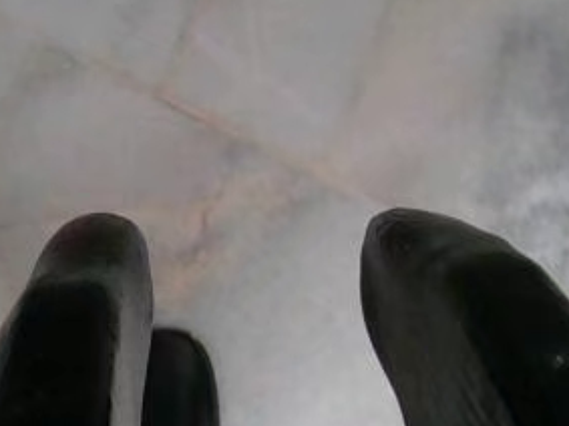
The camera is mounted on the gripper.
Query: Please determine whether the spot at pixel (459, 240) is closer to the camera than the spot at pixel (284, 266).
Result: Yep
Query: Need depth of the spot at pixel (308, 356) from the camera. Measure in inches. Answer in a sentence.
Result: Its depth is about 25.7 inches.
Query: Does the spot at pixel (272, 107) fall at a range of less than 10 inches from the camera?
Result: Nope
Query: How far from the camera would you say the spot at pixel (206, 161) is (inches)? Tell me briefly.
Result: Estimated at 25.9 inches.
